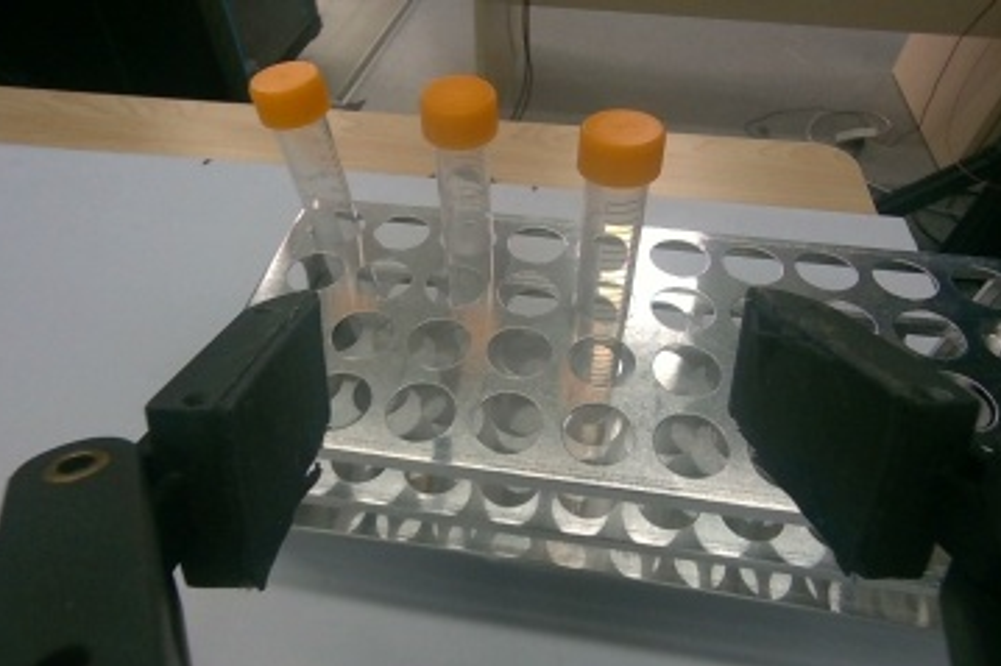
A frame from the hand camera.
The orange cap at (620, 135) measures 2.0 cm across.
